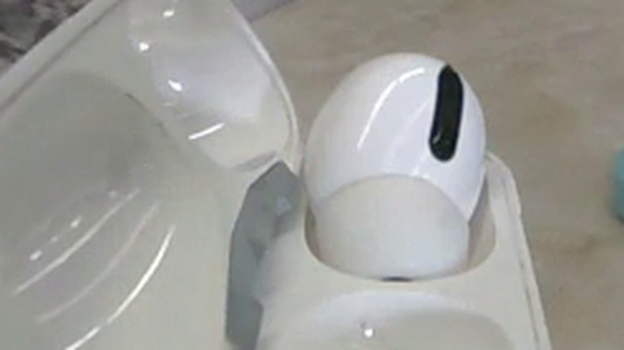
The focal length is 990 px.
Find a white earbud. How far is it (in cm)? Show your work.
Pixel: (393, 169)
Edge pixels: (305, 167), (484, 167)
Apparent size = 484 - 305 = 179 px
Physical size ≈ 1.5 cm
Distance from the camera = focal length · physical size / apparent size = 990 · 1.5 / 179 = 8.3 cm
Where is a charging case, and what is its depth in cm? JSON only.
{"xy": [96, 318], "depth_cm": 6.3}
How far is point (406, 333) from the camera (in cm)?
7.2
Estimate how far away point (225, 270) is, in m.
0.075
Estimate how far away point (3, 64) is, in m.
0.581
